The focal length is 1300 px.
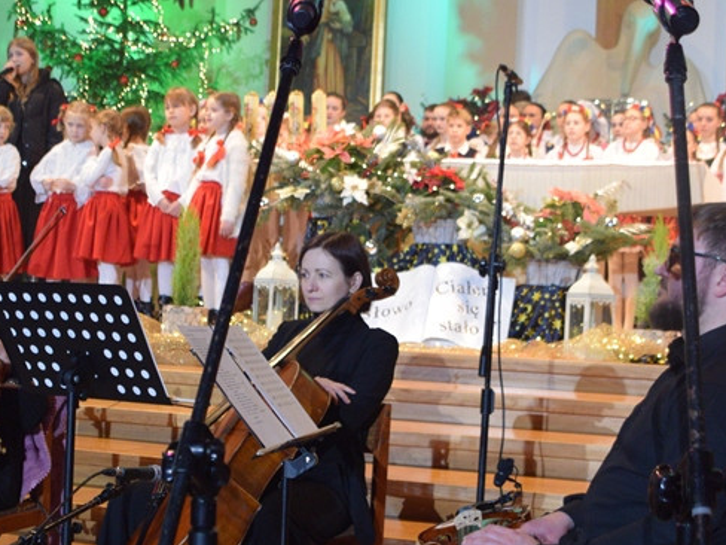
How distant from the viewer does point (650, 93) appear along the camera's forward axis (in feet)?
43.9

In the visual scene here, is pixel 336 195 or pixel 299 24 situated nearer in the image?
pixel 299 24

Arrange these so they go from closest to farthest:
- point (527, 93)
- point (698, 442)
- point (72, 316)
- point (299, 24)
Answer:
point (698, 442)
point (299, 24)
point (72, 316)
point (527, 93)

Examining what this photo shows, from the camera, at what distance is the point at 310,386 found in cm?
369

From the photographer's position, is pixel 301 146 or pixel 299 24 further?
pixel 301 146

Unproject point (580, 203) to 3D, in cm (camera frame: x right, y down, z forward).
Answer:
(137, -43, 820)

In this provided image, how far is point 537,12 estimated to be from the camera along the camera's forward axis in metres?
14.4

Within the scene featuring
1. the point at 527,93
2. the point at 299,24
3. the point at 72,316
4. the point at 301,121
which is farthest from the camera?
the point at 527,93

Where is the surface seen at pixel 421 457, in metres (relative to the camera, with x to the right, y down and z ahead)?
(0.28, 0.87, 6.09)

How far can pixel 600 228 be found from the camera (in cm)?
796

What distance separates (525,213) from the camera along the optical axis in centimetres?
818

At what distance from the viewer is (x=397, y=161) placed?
8029mm

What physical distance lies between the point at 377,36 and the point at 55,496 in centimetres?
1067

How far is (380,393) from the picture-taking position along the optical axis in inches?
162

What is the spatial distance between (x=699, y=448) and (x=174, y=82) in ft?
40.7

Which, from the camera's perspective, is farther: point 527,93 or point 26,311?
point 527,93

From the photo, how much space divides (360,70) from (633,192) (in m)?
6.75

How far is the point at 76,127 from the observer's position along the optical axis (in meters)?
9.01

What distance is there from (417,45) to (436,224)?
7.04m

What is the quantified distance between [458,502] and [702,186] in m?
4.03

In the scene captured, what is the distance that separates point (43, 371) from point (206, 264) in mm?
5083

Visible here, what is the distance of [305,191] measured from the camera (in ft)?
26.1

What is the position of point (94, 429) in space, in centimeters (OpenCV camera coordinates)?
(-133, 78, 645)
